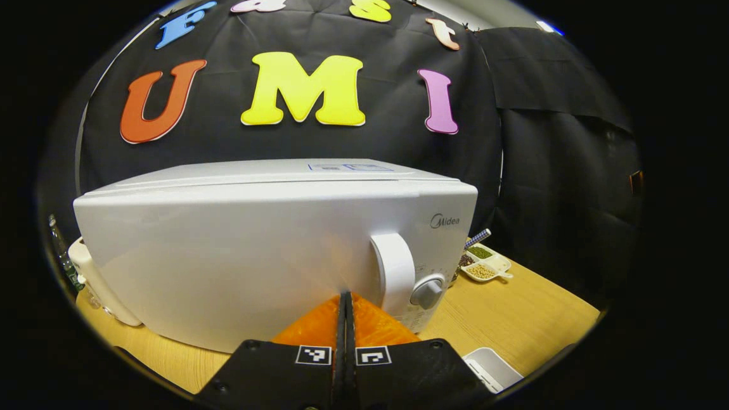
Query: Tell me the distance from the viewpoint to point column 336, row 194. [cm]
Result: 11.1 centimeters.
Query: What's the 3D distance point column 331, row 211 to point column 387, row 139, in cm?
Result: I get 52.4 centimeters.
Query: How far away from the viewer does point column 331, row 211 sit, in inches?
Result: That's 4.4 inches.
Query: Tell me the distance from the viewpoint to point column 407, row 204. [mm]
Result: Maybe 129 millimeters.
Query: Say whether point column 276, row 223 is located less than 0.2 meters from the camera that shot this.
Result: yes
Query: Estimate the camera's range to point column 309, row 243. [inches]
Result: Looks like 4.4 inches.
